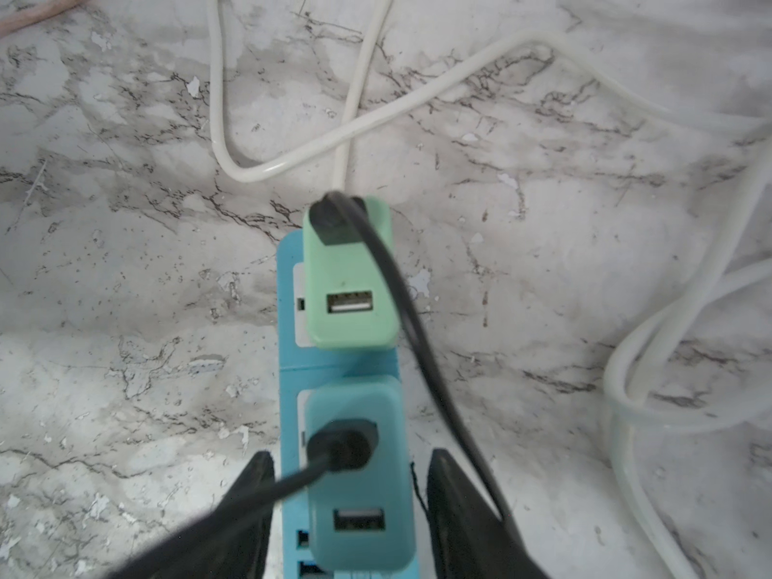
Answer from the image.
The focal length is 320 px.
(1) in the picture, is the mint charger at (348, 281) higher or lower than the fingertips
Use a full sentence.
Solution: The mint charger at (348, 281) is higher in the picture.
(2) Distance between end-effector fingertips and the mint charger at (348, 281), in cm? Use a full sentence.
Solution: The mint charger at (348, 281) lies roughly 5.3 cm from the fingertips.
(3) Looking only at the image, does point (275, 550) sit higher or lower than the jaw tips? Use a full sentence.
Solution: In the image, point (275, 550) appears lower than the jaw tips.
